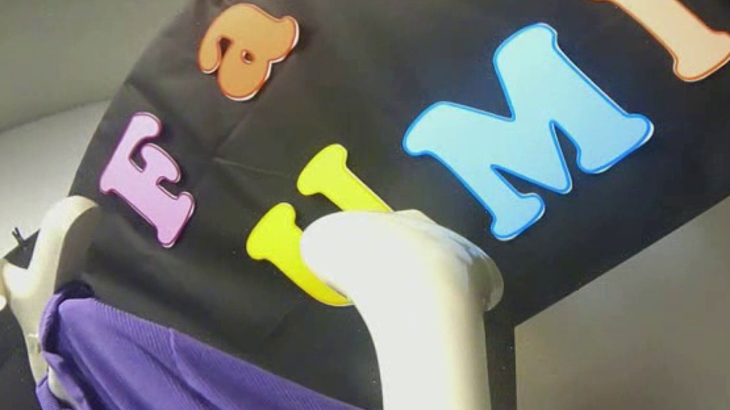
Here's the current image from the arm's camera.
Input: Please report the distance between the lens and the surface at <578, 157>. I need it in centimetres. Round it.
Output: 67 centimetres
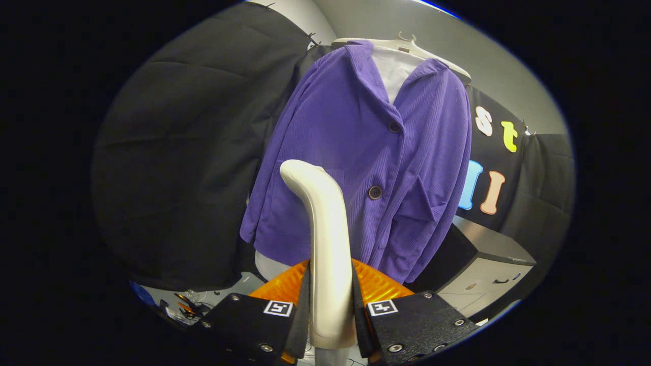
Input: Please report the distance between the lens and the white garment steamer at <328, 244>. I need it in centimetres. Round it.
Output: 11 centimetres
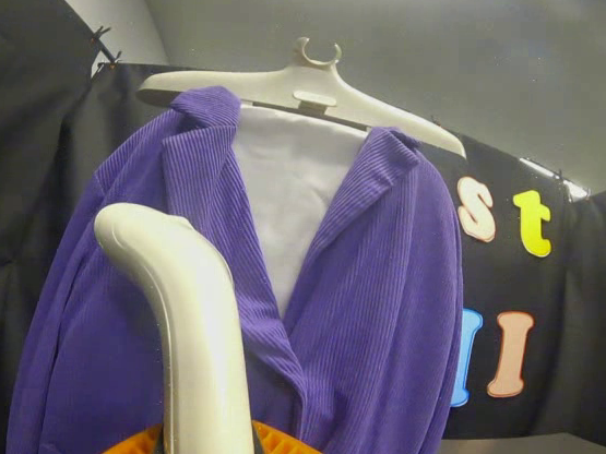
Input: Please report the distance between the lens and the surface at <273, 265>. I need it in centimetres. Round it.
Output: 28 centimetres
